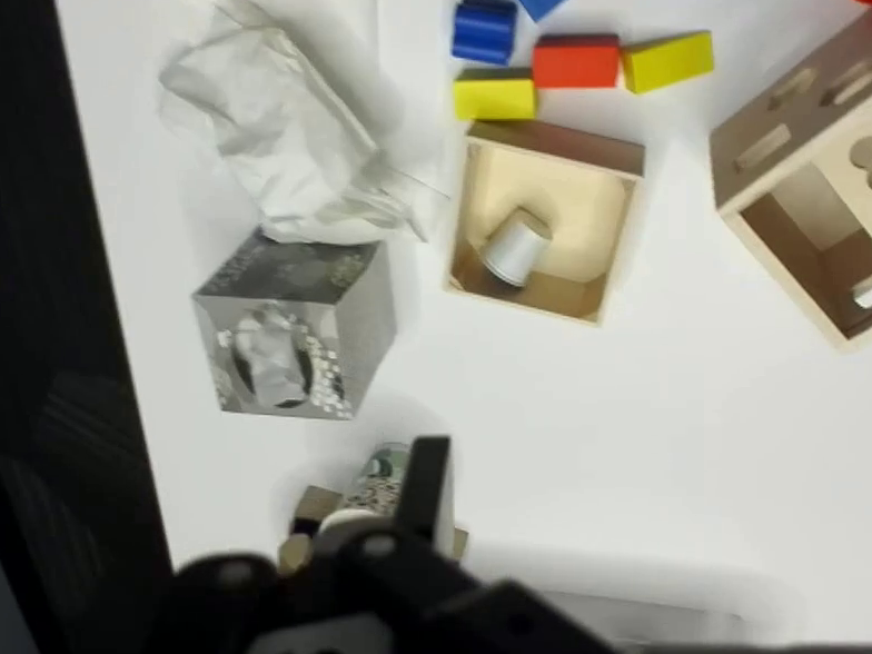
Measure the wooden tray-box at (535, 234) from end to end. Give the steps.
Real size ≈ 14.6 cm
Edges: (519, 304), (561, 127)
Size in the image = √((561 − 519)² + (304 − 127)²) = 182 px
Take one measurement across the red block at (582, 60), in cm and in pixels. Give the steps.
Real size ≈ 6.0 cm
Edges: (533, 62), (619, 60)
Size in the image = √((619 − 533)² + (62 − 60)²) = 86 px
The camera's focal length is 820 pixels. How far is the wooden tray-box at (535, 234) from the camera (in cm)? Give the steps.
Distance from the camera = focal length × real size / size in the image = 820 × 14.6 / 182 = 65.8 cm
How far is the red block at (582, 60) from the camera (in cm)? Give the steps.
Distance from the camera = focal length × real size / size in the image = 820 × 6.0 / 86 = 57.2 cm
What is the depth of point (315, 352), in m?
0.619
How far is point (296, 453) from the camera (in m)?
0.870
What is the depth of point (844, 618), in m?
0.874
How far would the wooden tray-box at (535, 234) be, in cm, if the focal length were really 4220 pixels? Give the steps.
Distance from the camera = focal length × real size / size in the image = 4220 × 14.6 / 182 = 338.5 cm
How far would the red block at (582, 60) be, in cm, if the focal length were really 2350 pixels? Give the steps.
Distance from the camera = focal length × real size / size in the image = 2350 × 6.0 / 86 = 164.0 cm
